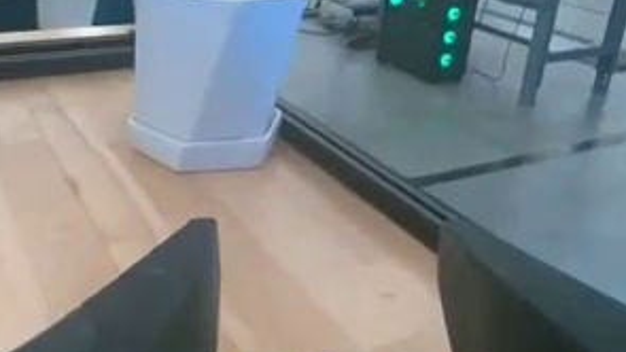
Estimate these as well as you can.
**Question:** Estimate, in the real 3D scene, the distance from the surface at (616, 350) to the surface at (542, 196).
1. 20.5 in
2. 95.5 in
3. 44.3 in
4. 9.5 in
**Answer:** 2

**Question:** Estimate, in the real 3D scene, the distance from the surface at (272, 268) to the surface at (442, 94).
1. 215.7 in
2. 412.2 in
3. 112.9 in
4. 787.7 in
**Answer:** 3

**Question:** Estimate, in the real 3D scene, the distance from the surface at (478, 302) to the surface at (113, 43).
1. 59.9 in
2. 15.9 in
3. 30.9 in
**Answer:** 3

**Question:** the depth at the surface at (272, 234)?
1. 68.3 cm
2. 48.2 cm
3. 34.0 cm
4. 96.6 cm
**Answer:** 2

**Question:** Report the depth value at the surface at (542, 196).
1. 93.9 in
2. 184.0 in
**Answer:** 1

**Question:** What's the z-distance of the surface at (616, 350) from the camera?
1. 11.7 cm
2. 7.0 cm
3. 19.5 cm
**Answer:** 2

